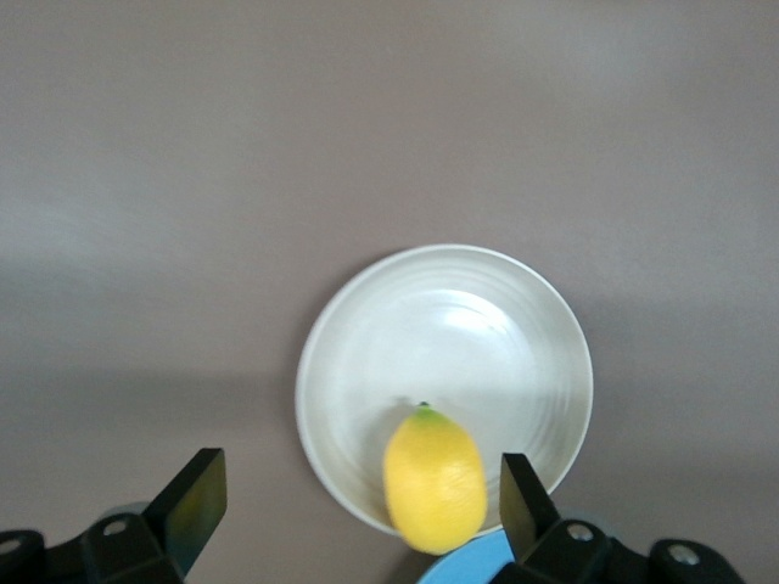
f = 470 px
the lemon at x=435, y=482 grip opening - 6.1cm
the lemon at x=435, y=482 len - 8.9cm
